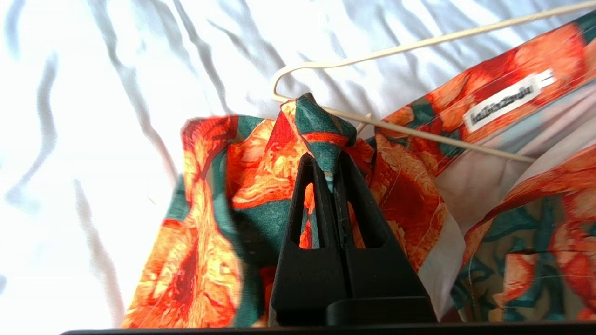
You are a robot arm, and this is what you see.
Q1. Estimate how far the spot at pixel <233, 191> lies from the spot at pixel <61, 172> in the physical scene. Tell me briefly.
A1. Roughly 129 mm.

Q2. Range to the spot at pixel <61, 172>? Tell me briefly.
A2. Looks like 204 mm.

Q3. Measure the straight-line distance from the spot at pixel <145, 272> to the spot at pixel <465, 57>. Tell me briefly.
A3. Around 362 mm, point to point.

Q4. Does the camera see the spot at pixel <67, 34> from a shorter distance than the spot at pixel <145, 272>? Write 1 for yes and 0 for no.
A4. 0

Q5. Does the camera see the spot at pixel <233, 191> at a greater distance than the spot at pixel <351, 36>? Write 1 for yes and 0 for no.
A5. 0

